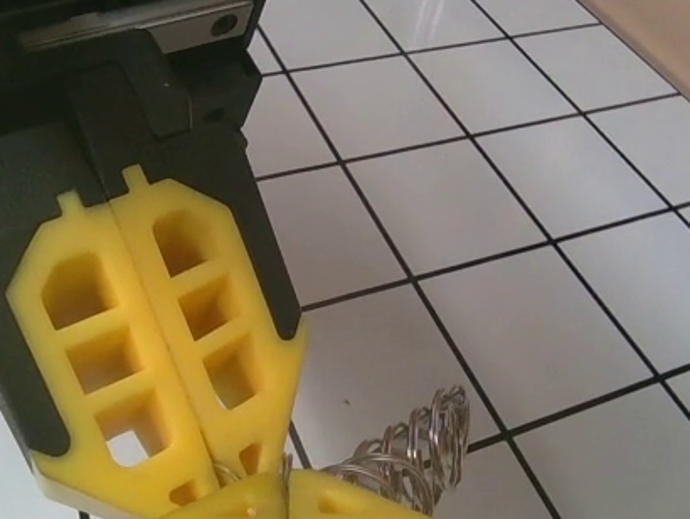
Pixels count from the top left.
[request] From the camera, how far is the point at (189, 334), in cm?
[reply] That's 10.8 centimetres.
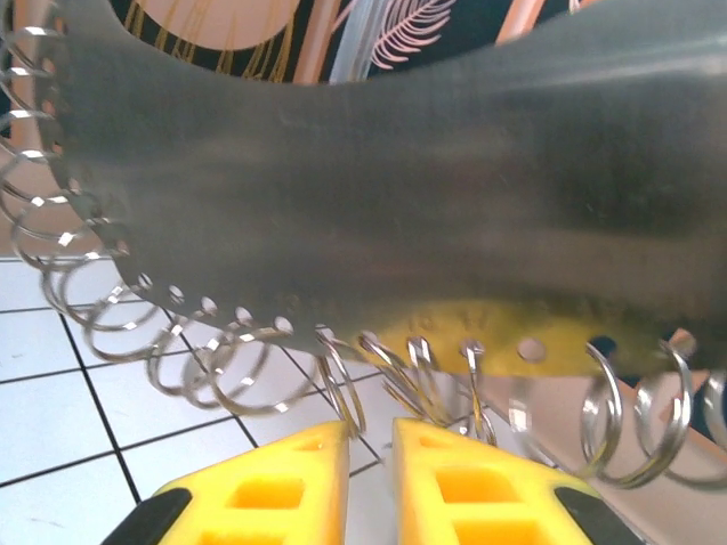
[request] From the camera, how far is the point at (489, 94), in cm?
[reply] That's 6.5 centimetres.
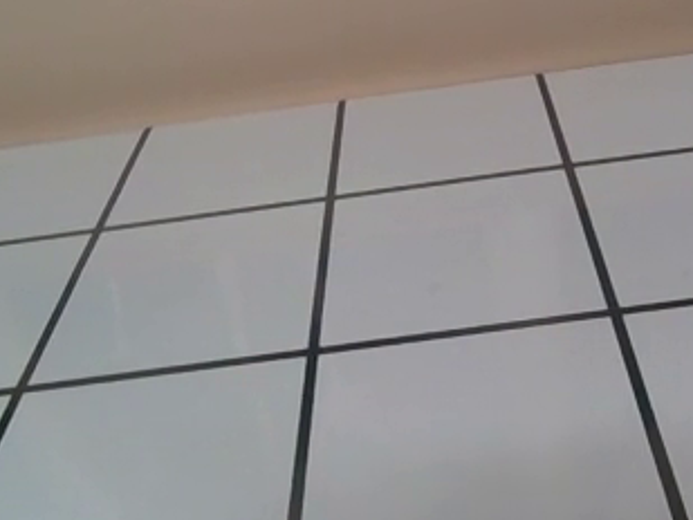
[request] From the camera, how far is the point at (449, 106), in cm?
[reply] That's 43.3 centimetres.
